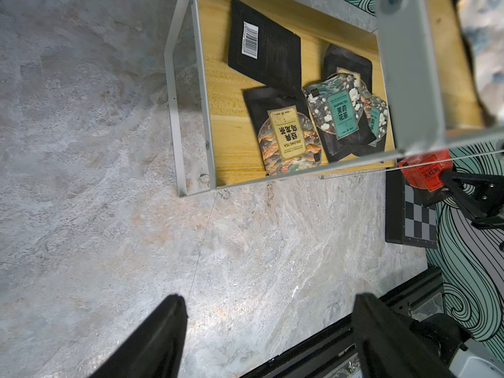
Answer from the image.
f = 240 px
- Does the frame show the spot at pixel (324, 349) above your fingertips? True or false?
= false
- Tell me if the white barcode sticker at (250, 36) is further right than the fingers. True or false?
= false
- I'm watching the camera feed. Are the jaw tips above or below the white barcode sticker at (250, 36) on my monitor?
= below
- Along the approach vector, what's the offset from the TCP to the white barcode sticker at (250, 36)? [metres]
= 0.204
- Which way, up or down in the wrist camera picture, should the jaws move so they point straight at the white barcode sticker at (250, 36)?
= up
